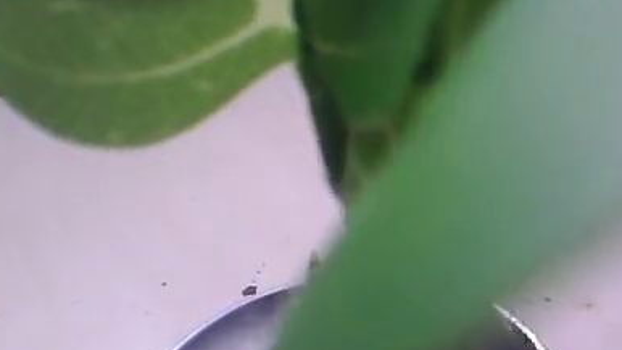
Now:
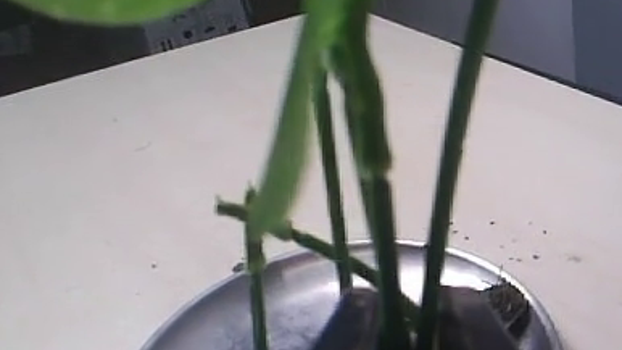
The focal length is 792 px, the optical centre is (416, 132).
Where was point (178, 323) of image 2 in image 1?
out of view
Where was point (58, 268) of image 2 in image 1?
[70, 280]
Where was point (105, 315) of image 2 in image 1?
[114, 334]
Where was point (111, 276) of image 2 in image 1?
[122, 293]
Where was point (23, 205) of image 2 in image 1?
[38, 211]
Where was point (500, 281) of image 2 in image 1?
[512, 328]
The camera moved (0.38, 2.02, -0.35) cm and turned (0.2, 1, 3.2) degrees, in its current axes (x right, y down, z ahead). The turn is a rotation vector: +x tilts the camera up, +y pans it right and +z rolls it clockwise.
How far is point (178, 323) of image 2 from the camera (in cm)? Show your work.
In image 1: out of view, so can't triangulate
Depth ≈ 37.4 cm
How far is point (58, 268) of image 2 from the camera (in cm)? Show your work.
In image 1: (70, 280)
Lens distortion: small
Corrected for the turn = (70, 280) rotated by (-0.2, -1, -3.2) degrees = (62, 304)
Disparity in y = 304 - 268 = 36 px
Pixels from centre = 304 - 132 = 172 px
Depth = (focal length · move down - pixels from centre · move ahead) / disparity = (792 · 2.02 - 172 · (-0.35)) / 36 = (1599.84 - (-60.2)) / 36 = 1660.04 / 36 = 46.1 cm
